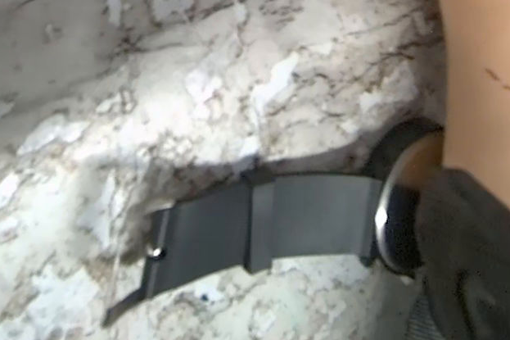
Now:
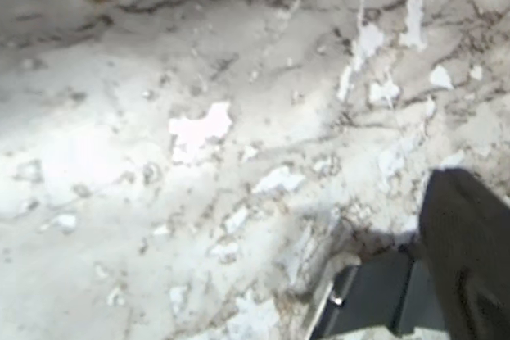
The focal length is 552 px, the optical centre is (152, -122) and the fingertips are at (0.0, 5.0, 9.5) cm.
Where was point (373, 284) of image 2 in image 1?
[205, 223]
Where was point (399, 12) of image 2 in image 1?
out of view
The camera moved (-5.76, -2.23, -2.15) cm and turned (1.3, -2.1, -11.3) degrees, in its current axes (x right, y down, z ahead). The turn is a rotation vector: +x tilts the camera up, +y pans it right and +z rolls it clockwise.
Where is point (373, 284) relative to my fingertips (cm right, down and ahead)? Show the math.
In image 1: (205, 223)
Lens distortion: small
With the camera's turn undone = (205, 223) rotated by (-1.3, 2.1, 11.3) degrees = (155, 247)
Shift in x = 155 - 373 = -218 px
Pixels from centre = 155 - 152 = 3 px
Depth = (focal length * move right - pixels from centre * move ahead) / shift = (552 * (-5.76) - 3 * (-2.15)) / (-218) = (-3179.52 - (-6.45)) / (-218) = -3173.07 / (-218) = 14.6 cm
Right of the camera ~ 5.8 cm
Down from the camera ~ 10.1 cm
From the fingertips = (right, down, depth) - fingertips = (5.8, 10.1, 14.6) - (0.0, 5.0, 9.5) = (5.8, 5.1, 5.1) cm
Is that point where the fingertips would close? no
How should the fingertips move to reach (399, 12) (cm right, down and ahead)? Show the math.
In image 1: out of view, so can't triangulate
Estimated depth ~ 14.3 cm
Right of the camera ~ 6.4 cm
Down from the camera ~ 3.3 cm
From the fingertips = (right, down, depth) - fingertips = (6.4, 3.3, 14.3) - (0.0, 5.0, 9.5) = (6.4, -1.7, 4.8) cm
Is that point where the fingertips would close? no
